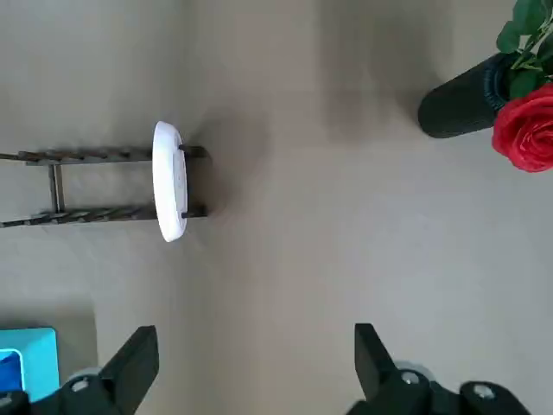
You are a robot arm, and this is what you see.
Straight-line distance, point column 343, row 83 to point column 413, row 368?
(a) 1052 mm
(b) 597 mm
(c) 339 mm
=> (b) 597 mm
If you measured straight from point column 508, row 174 to point column 224, row 311 with a ruler, what would you get?
(a) 1092 mm
(b) 611 mm
=> (b) 611 mm
Range to point column 343, row 83?
(a) 616 mm
(b) 1297 mm
=> (a) 616 mm
What's farther from the viewpoint: point column 413, row 368 or point column 508, row 174?
(a) point column 508, row 174
(b) point column 413, row 368
=> (a) point column 508, row 174
Work out how far point column 432, row 88 is from the camera's viewpoint.
(a) 960 mm
(b) 626 mm
=> (b) 626 mm
Looking at this photo, what's the depth of point column 54, row 106?
(a) 308 mm
(b) 592 mm
=> (b) 592 mm
For this image, determine the depth of point column 110, row 242.
(a) 615 mm
(b) 304 mm
=> (a) 615 mm
